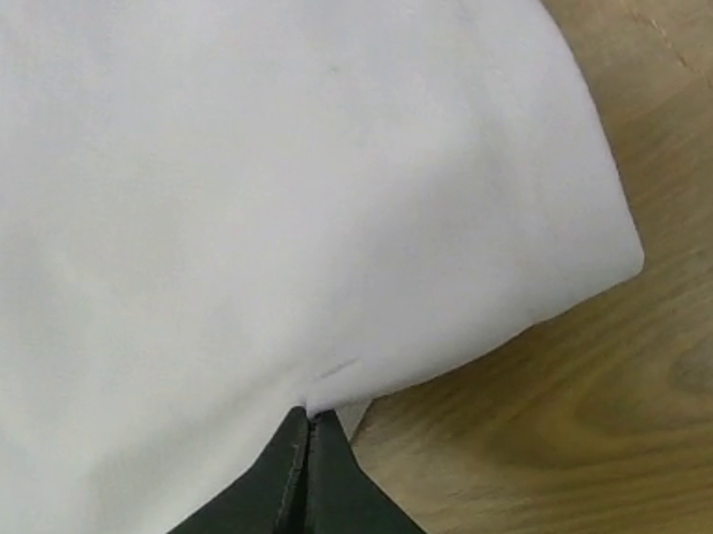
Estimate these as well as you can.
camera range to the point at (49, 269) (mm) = 175
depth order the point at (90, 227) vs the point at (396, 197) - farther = point at (90, 227)
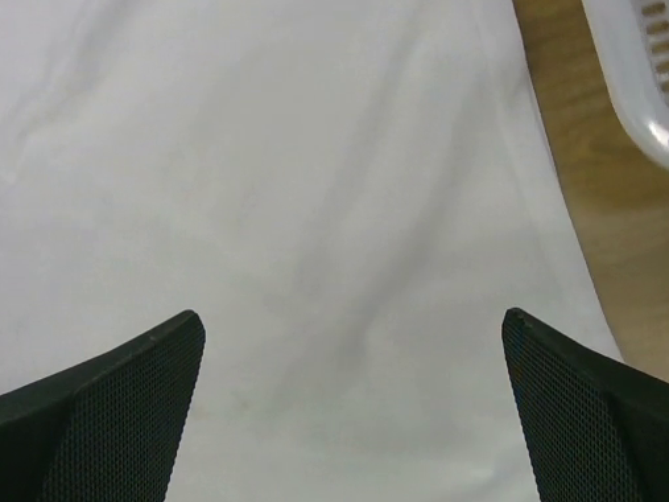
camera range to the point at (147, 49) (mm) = 325
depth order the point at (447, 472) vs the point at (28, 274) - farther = point at (28, 274)
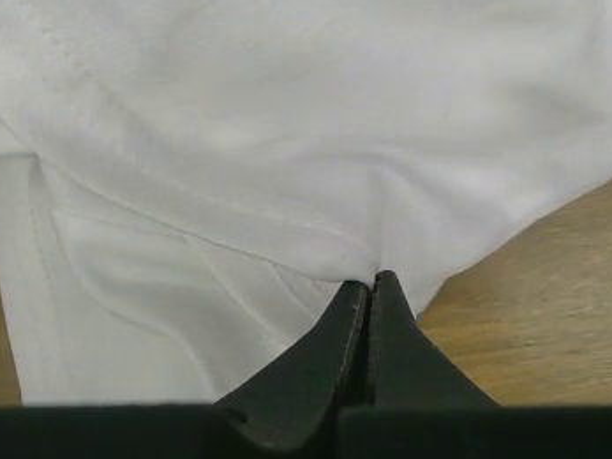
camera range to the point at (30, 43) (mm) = 184
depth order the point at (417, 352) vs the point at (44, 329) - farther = point at (44, 329)
